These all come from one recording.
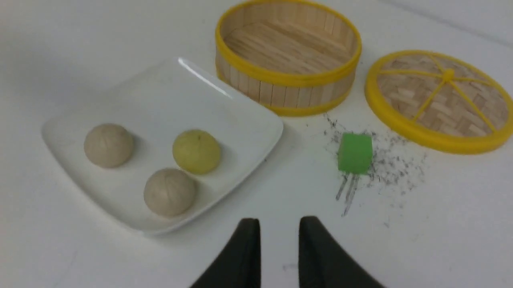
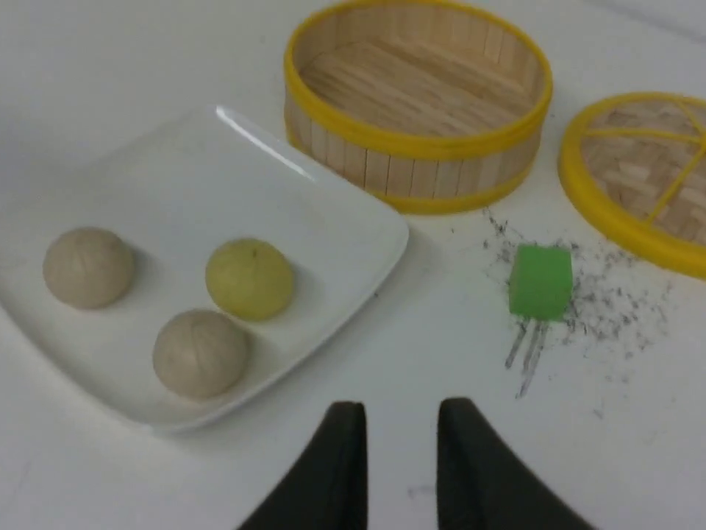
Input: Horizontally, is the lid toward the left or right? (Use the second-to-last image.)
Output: Right.
